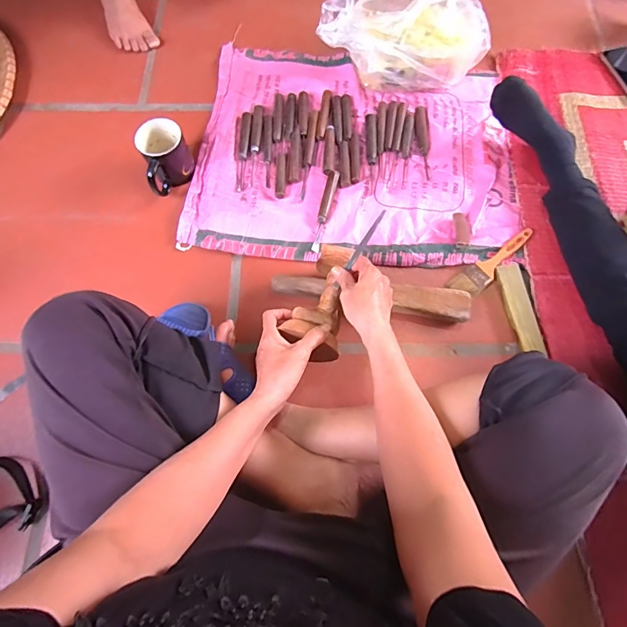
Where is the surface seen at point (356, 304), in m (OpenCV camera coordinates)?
(0.060, -0.014, 0.570)

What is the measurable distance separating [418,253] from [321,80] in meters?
0.444

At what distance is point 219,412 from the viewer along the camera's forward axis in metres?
0.533

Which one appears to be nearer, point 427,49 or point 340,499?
point 340,499

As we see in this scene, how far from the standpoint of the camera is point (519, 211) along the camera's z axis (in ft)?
2.456

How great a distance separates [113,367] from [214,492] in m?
0.180

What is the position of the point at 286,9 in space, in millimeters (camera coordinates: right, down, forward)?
(-65, -725, 934)

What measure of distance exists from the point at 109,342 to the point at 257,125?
543mm

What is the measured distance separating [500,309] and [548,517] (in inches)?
13.96

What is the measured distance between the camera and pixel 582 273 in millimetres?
669

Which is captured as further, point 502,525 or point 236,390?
point 236,390

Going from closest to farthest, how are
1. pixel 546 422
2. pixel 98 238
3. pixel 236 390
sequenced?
pixel 546 422, pixel 236 390, pixel 98 238

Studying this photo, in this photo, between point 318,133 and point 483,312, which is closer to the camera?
point 483,312

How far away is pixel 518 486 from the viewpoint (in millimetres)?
435

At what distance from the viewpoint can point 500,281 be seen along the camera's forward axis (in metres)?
0.704

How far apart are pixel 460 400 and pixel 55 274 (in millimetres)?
704

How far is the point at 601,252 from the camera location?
24.99 inches

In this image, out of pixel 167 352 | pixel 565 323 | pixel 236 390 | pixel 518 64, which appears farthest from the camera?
pixel 518 64

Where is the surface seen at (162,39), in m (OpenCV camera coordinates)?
(-0.344, -0.628, 0.911)

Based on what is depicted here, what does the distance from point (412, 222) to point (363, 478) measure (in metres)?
0.448

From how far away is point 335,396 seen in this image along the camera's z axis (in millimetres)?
669

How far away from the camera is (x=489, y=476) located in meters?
0.455

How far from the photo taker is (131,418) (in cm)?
47.7
